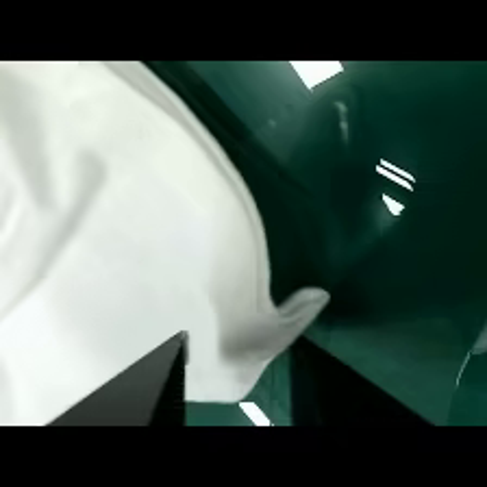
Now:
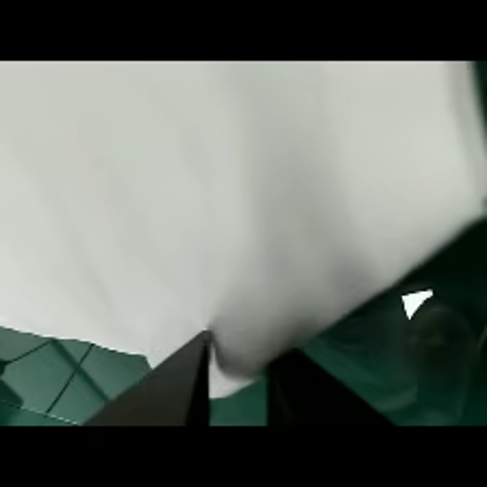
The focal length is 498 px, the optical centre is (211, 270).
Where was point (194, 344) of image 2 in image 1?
on the gripper
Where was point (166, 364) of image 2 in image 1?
on the gripper
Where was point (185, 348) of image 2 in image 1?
on the gripper
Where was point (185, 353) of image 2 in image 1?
on the gripper
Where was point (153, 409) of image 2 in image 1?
on the gripper
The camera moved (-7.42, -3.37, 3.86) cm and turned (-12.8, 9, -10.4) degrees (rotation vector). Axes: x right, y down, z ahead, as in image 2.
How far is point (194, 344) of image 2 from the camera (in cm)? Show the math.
Same point in image 1: it moves with the camera, so can't triangulate
Estimated depth ≈ 15.2 cm
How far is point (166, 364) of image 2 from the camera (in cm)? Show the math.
Same point in image 1: it moves with the camera, so can't triangulate
Estimated depth ≈ 13.7 cm
